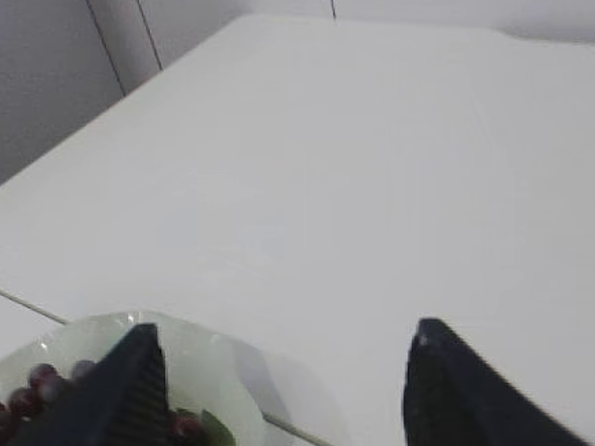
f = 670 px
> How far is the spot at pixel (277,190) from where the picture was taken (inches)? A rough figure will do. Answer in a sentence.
The distance from the camera to the spot at pixel (277,190) is 26 in.
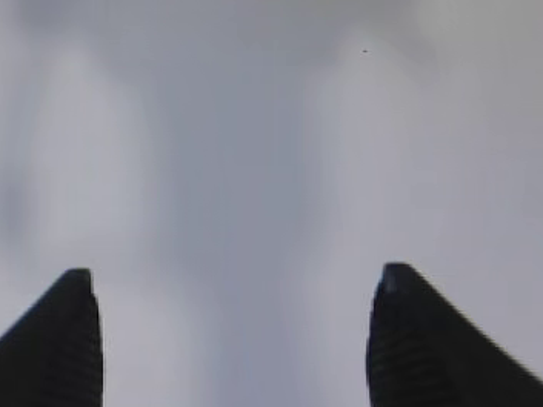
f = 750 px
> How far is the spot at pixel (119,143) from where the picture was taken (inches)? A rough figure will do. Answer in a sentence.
The distance from the camera to the spot at pixel (119,143) is 12 in.
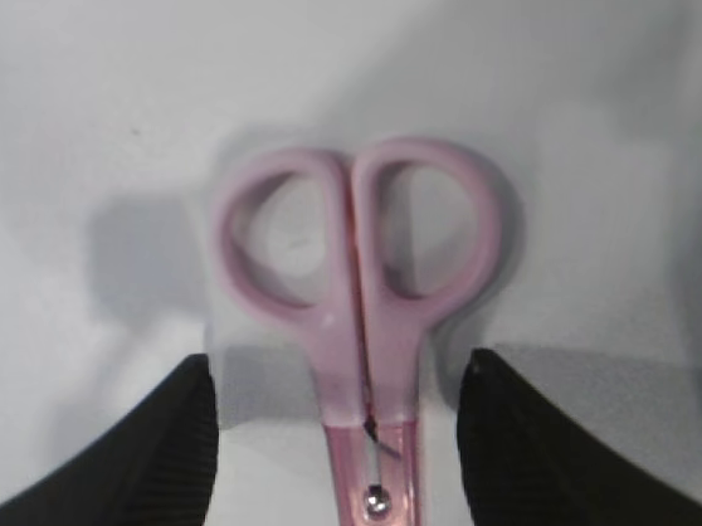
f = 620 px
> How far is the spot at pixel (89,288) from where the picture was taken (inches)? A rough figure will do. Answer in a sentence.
The distance from the camera to the spot at pixel (89,288) is 5 in.
